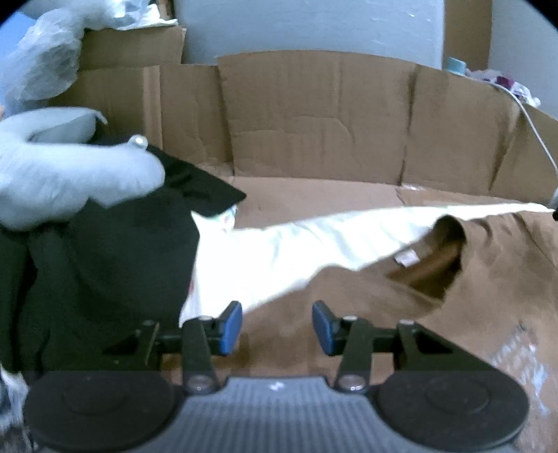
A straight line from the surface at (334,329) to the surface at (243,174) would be 13.9 inches long.
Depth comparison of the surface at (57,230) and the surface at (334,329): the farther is the surface at (57,230).
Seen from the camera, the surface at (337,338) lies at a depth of 3.7 inches.
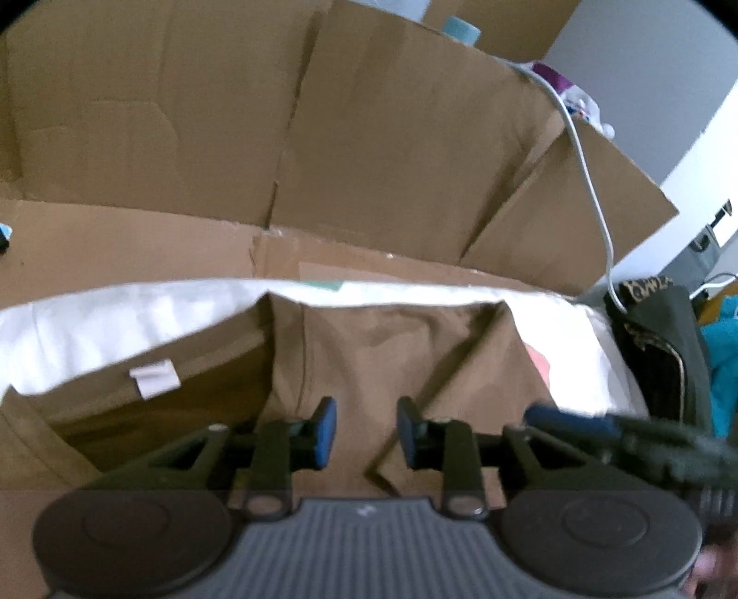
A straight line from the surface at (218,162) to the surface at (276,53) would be 4.0 inches long.
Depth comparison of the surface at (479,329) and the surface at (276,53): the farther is the surface at (479,329).
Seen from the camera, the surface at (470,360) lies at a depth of 9.4 inches.
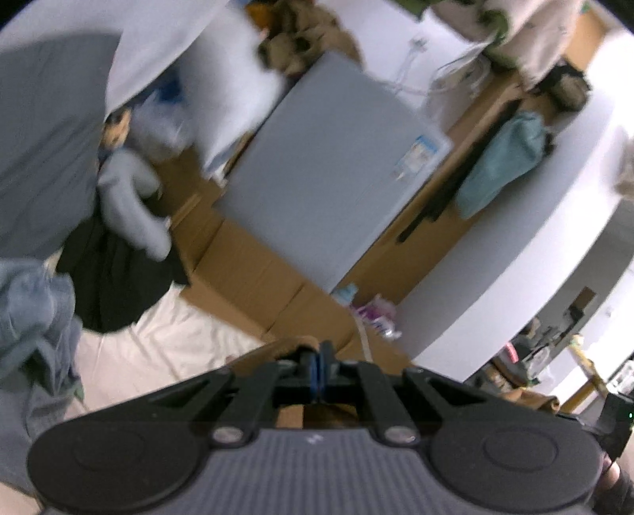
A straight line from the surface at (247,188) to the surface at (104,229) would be 17.8 inches long.
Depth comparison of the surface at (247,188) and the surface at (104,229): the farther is the surface at (247,188).
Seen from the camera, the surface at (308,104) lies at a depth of 29.1 inches.
